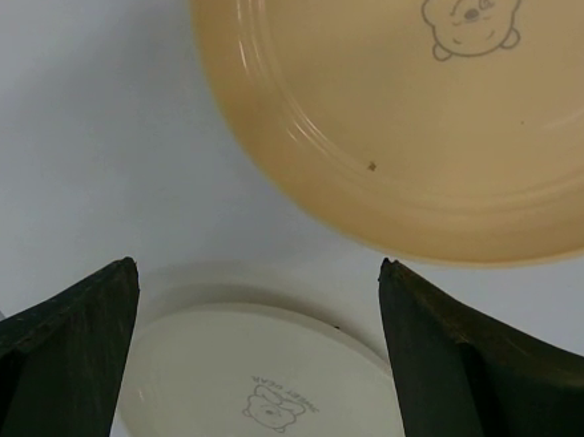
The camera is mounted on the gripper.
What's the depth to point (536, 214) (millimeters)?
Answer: Point (536, 214) lies at roughly 213 millimetres from the camera.
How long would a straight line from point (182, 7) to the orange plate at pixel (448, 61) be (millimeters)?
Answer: Measured in 3D, the distance from point (182, 7) to the orange plate at pixel (448, 61) is 108 millimetres.
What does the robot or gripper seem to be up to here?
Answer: It seems to be handling or moving plates, though the exact goal isn't clear.
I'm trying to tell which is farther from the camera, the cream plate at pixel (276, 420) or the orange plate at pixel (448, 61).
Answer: Comparing the cream plate at pixel (276, 420) with the orange plate at pixel (448, 61), the object at greater depth is the cream plate.
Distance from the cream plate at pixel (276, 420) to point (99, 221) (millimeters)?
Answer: In the real scene, point (99, 221) and the cream plate at pixel (276, 420) are separated by 168 millimetres, point to point.
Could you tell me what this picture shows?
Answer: Two dark gripper fingers point over a pale surface holding a yellow-orange plate and an off-white plate, each printed with a cartoon bear face.
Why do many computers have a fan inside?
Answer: The fan moves air to keep the parts from overheating.
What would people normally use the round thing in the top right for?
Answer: It is normally used for serving or holding food.
